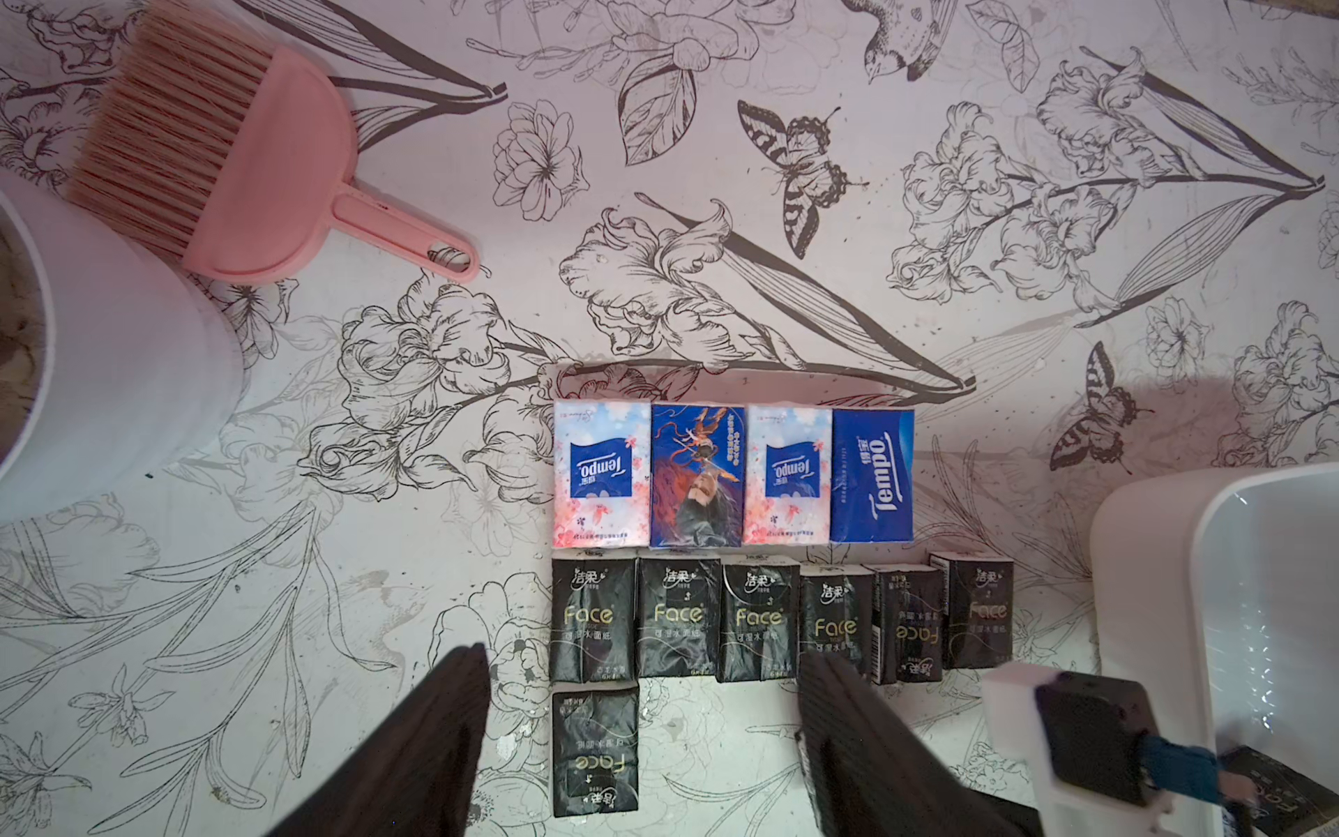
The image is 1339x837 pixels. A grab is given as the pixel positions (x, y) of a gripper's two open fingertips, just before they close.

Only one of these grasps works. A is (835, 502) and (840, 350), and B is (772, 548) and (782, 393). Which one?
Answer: B

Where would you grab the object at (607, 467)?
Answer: [[732, 552], [734, 390]]

